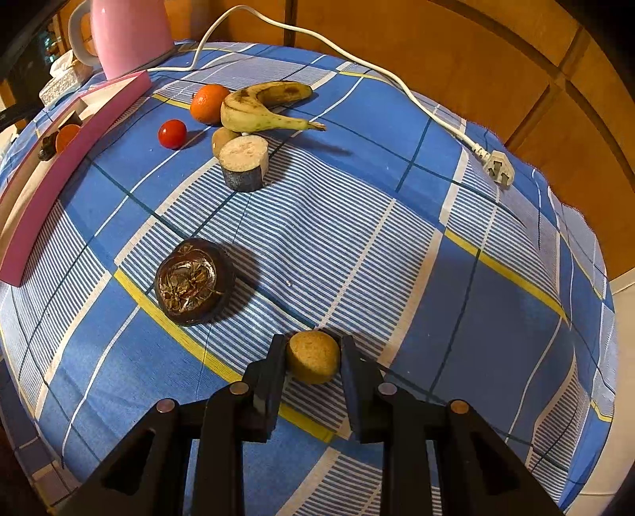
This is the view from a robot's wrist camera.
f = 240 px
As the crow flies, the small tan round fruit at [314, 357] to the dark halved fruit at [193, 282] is 0.067m.
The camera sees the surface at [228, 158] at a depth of 0.137m.
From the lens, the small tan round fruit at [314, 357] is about 0.106m away.
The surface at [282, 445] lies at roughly 0.102m from the camera.
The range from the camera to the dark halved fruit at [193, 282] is 0.107m.
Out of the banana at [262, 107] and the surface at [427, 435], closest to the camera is the surface at [427, 435].
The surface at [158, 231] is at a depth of 0.137m.
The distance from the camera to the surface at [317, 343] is 0.110m.
